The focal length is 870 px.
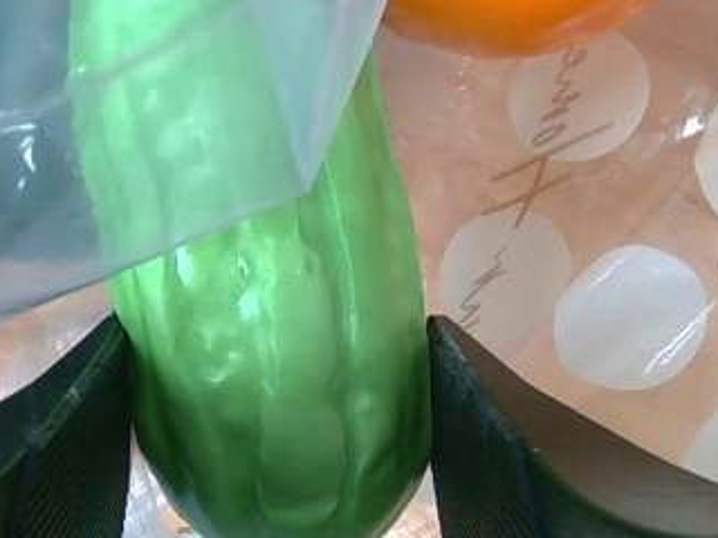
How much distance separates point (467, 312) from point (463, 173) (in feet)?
0.135

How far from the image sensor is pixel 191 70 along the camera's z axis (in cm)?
12.0

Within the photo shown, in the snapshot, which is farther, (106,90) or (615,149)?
(615,149)

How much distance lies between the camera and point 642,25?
0.807ft

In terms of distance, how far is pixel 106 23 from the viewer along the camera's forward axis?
0.121 meters

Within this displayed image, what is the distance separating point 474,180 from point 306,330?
0.151m

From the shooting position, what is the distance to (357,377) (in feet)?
0.396

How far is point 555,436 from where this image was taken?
3.89 inches

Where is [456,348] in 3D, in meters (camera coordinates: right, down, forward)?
(0.014, 0.012, 0.132)

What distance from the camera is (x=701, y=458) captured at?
0.767 feet

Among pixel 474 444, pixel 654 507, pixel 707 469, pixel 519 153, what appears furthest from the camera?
pixel 519 153

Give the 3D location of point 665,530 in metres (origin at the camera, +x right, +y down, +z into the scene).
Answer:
(0.022, 0.019, 0.066)

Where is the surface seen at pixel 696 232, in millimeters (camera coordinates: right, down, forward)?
(90, -10, 238)

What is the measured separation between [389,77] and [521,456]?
193mm

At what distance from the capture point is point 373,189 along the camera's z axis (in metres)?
0.125

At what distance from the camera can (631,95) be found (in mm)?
246

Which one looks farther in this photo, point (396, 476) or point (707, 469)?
point (707, 469)

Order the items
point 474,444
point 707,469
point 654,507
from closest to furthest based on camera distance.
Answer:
point 654,507, point 474,444, point 707,469

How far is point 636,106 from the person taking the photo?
245mm

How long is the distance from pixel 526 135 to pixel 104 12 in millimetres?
158

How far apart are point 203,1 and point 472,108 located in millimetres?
152

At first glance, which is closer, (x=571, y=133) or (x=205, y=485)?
(x=205, y=485)
